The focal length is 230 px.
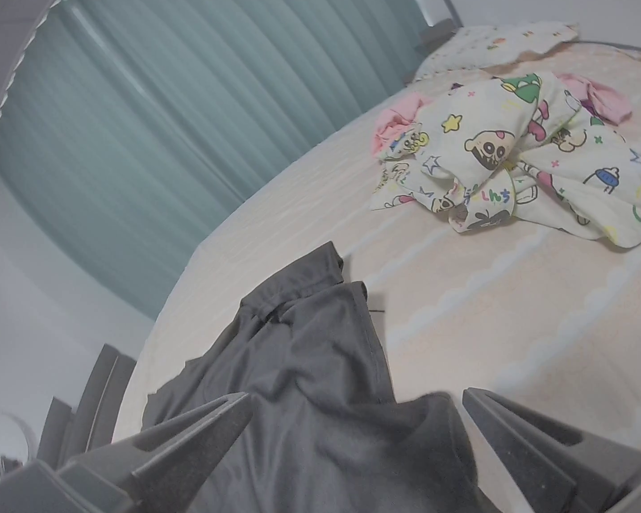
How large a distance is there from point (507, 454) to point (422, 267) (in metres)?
0.182

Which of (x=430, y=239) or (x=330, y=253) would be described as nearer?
(x=430, y=239)

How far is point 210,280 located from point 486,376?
2.280 feet

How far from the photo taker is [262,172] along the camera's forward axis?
153.2cm

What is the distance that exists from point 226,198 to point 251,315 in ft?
4.893

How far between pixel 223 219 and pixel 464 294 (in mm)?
1758

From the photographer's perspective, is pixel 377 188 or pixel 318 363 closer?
pixel 318 363

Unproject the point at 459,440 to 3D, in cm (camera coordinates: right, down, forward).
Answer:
(7.8, 10.6, 9.4)

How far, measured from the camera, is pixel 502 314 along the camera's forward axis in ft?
0.434

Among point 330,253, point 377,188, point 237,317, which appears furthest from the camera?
point 377,188

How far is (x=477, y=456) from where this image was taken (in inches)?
3.31

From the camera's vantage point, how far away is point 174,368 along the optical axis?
43.5cm

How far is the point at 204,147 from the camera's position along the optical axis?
4.571 ft

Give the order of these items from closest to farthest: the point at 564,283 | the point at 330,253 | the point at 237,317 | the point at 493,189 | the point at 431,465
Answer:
the point at 431,465 → the point at 564,283 → the point at 493,189 → the point at 330,253 → the point at 237,317

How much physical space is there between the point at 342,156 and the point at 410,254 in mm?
541

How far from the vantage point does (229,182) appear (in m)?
1.542

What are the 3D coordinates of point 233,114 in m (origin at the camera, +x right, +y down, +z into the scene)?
(-0.555, -0.882, 1.310)

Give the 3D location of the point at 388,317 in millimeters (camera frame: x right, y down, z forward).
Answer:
(61, 55, 198)

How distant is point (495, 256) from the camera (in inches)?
6.54

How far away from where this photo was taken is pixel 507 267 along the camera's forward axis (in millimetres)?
152

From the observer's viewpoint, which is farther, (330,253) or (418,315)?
(330,253)

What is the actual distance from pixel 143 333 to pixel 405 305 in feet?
8.750

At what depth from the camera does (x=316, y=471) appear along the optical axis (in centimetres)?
12.8
